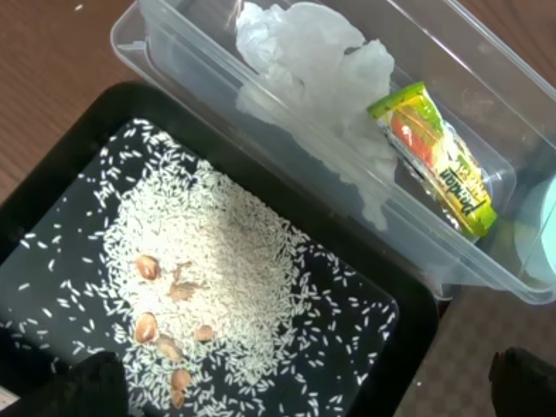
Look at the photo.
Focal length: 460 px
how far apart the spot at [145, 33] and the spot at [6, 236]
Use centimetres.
approx. 16.8 cm
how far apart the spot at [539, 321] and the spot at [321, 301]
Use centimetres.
approx. 19.9 cm
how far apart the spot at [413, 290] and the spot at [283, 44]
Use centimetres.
approx. 20.5 cm
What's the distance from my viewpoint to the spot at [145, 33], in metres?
approx. 0.340 m
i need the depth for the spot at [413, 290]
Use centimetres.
approx. 34.3 cm
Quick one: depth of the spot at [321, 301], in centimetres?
approx. 33.8 cm
